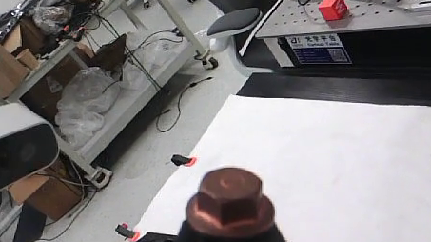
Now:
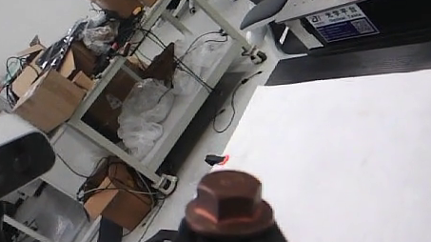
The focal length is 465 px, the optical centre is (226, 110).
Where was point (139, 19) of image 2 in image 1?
[96, 5]
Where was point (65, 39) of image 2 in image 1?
[13, 13]
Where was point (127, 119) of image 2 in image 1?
[68, 105]
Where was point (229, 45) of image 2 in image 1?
[184, 46]
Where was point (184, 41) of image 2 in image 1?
[137, 35]
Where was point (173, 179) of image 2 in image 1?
[108, 173]
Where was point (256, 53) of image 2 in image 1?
[208, 59]
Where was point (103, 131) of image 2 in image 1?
[40, 115]
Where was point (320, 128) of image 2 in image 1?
[292, 143]
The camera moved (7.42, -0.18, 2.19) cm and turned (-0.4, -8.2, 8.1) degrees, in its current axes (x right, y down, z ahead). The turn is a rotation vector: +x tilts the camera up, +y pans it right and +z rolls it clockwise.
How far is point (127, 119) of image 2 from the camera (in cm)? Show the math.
Same point in image 1: (68, 105)
Lens distortion: small
Without the rotation = (68, 105) rotated by (0.4, 8.2, -8.1) degrees = (140, 119)
Parallax in x = 140 - 127 = 13 px
Pixels from centre = 140 - 226 = -86 px
Depth = (focal length * move right - pixels from centre * move ahead) / parallax = (465 * 7.42 - (-86) * 2.19) / 13 = (3450.3 - (-188.34)) / 13 = 3638.64 / 13 = 279.9 cm
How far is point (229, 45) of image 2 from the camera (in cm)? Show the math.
Same point in image 1: (184, 46)
Lens distortion: small
Without the rotation = (184, 46) rotated by (0.4, 8.2, -8.1) degrees = (242, 45)
Parallax in x = 242 - 229 = 13 px
Pixels from centre = 242 - 226 = 16 px
Depth = (focal length * move right - pixels from centre * move ahead) / parallax = (465 * 7.42 - 16 * 2.19) / 13 = (3450.3 - 35.04) / 13 = 3415.26 / 13 = 262.7 cm
